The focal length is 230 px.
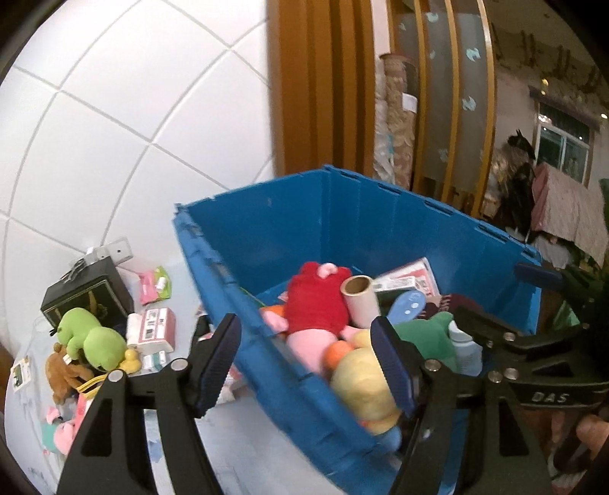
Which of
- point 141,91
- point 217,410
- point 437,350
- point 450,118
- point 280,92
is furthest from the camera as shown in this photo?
point 450,118

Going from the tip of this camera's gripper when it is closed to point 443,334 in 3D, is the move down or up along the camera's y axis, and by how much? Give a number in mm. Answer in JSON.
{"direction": "down", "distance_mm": 55}

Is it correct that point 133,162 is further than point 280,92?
No

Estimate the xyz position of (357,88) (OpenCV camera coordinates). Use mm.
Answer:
(226, -704, 772)

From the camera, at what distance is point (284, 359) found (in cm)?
14.8

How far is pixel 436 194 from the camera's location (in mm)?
1315

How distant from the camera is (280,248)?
2.004ft

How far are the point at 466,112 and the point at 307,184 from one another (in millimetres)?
1083

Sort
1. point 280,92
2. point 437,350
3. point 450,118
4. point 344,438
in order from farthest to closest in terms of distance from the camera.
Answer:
point 450,118 → point 280,92 → point 437,350 → point 344,438

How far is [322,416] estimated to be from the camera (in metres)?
0.12

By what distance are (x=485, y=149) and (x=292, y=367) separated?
53.14 inches

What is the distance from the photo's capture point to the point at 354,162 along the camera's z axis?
939 mm

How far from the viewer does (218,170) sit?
0.74m

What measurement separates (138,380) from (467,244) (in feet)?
1.49

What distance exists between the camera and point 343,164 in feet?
2.97

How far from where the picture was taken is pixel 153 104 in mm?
483

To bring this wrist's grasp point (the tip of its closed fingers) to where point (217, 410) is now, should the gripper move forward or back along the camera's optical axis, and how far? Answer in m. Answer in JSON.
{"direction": "forward", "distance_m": 0.231}

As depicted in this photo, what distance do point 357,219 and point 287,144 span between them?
40.2cm

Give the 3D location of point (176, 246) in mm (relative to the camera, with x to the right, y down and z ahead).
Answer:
(-453, -42, 748)

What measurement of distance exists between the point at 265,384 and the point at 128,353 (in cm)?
47.5

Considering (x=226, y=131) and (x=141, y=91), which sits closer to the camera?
(x=141, y=91)

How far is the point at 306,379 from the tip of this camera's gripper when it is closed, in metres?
0.04

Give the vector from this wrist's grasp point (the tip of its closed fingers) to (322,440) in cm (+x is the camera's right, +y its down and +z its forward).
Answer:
(1.2, 7.5, -2.1)

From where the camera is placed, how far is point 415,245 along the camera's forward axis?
0.44 m

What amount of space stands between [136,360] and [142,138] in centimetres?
61.9

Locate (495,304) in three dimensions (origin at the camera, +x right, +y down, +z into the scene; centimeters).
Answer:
(34.5, 8.4, 30.9)

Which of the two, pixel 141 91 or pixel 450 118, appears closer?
pixel 141 91
